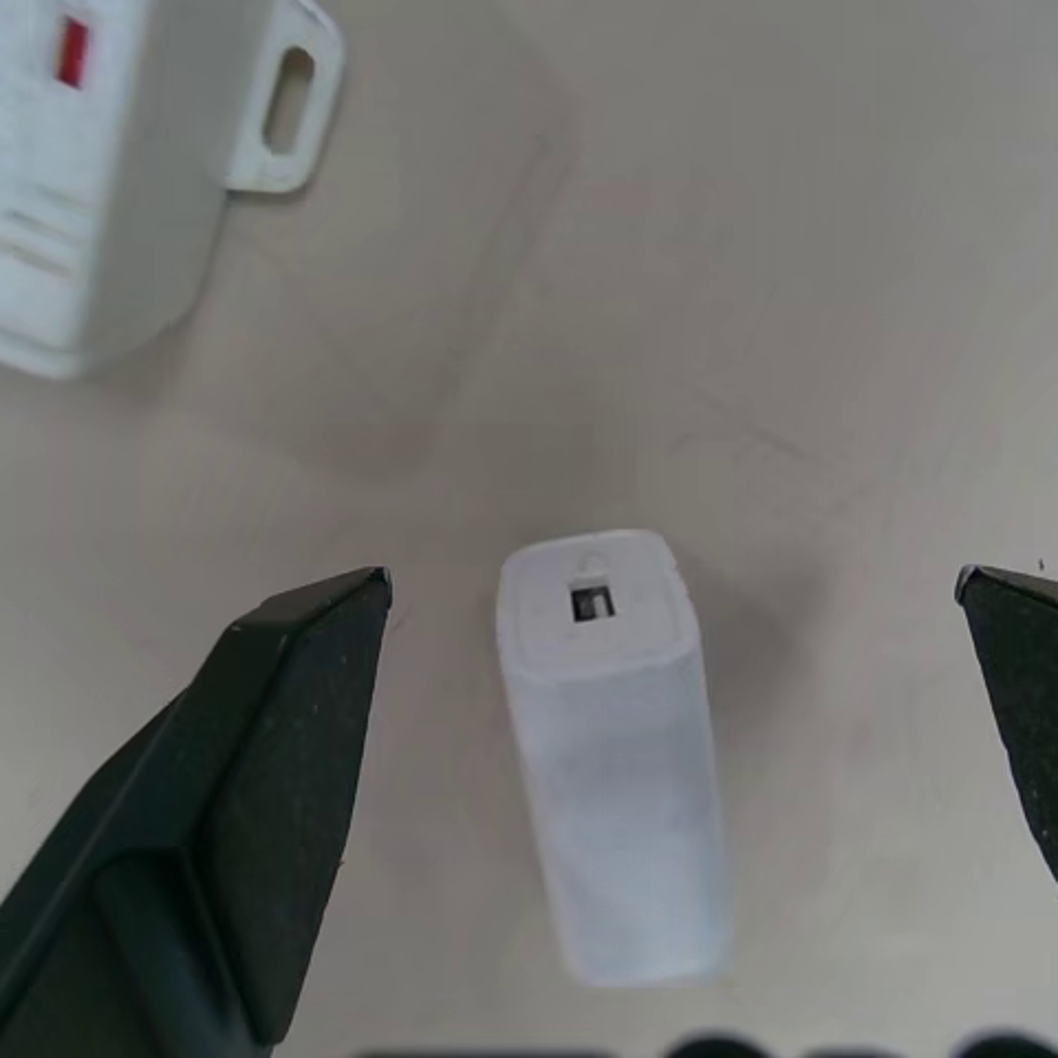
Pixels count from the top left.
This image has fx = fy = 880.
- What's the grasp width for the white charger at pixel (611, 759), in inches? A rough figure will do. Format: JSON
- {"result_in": 1}
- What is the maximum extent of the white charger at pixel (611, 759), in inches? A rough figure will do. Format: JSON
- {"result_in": 2}
